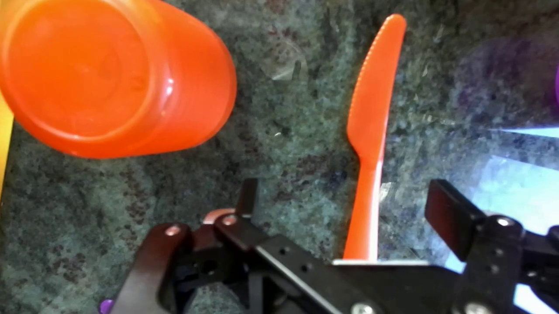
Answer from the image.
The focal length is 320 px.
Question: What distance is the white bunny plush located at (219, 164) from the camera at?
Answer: No white bunny plush in this image

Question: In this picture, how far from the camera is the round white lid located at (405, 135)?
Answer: Not in frame

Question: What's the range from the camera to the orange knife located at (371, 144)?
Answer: 18.6 centimeters

